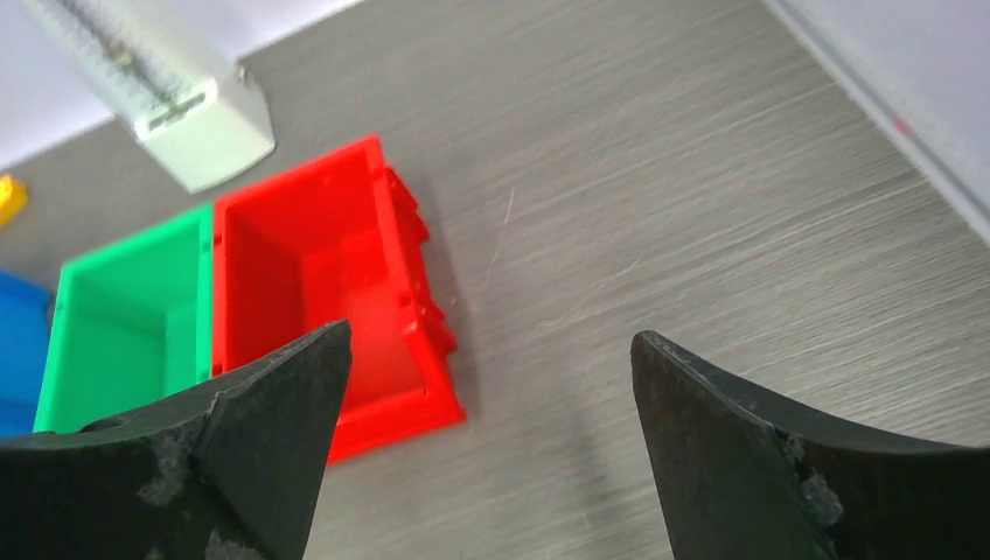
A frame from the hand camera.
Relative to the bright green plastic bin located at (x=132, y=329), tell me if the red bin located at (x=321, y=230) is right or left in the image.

Right

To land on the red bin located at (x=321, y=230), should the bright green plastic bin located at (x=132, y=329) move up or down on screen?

Up

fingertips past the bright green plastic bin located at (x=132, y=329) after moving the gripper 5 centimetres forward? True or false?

False

